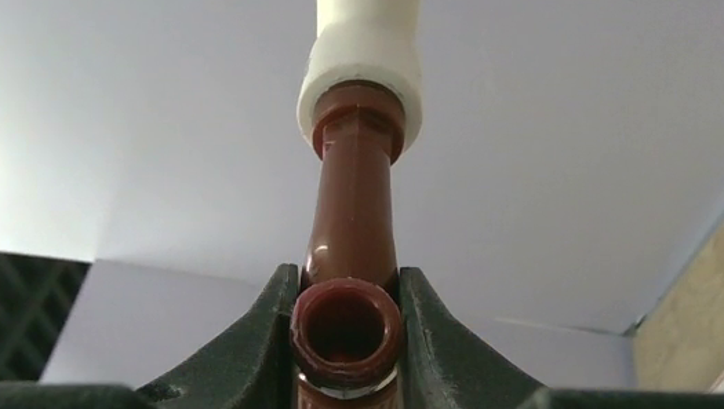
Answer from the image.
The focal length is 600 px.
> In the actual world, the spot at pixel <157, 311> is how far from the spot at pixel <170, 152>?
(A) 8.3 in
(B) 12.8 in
B
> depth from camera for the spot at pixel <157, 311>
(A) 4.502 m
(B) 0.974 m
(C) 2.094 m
B
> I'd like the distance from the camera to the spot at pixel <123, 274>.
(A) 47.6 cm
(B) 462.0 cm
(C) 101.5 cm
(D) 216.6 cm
C
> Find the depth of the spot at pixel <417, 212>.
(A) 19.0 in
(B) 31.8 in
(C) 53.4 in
B
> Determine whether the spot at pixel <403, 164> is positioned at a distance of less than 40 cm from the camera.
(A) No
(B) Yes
A
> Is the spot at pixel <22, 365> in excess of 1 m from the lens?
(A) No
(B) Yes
B
